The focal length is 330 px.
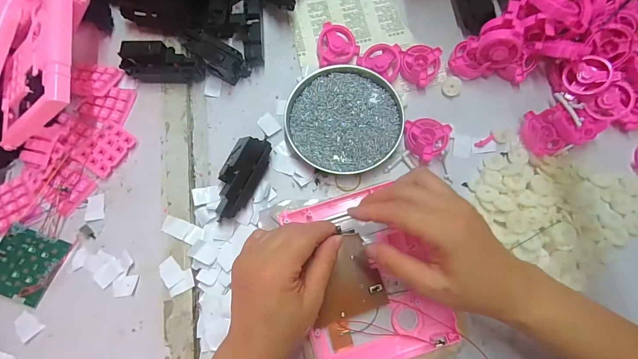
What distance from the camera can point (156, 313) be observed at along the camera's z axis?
345 mm

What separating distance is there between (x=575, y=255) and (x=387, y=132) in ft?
0.780

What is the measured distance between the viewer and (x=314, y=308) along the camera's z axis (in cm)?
25.5

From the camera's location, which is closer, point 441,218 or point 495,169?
point 441,218

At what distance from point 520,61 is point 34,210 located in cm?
60.0

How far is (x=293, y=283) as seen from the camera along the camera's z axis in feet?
0.797

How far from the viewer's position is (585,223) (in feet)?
1.142

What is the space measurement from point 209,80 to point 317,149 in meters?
0.174

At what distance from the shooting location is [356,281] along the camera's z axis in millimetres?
316

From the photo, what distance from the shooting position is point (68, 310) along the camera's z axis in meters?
0.353

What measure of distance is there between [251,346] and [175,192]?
0.696ft

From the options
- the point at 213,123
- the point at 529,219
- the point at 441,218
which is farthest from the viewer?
the point at 213,123

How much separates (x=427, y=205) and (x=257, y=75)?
294mm

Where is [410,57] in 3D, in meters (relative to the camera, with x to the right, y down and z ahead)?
(0.115, -0.153, 0.409)

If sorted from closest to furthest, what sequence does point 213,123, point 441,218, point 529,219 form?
point 441,218, point 529,219, point 213,123

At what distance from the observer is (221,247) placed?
36.6 cm

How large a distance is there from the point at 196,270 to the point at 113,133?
0.649ft

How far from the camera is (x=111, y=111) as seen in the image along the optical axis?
0.412m

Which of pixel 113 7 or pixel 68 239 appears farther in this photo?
pixel 113 7

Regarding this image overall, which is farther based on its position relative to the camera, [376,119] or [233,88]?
[233,88]

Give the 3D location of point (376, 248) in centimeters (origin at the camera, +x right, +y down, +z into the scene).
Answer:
(4.6, 5.5, 25.9)

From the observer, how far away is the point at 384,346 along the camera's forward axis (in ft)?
0.999

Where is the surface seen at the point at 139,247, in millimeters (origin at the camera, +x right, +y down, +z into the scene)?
(-198, 75, 365)
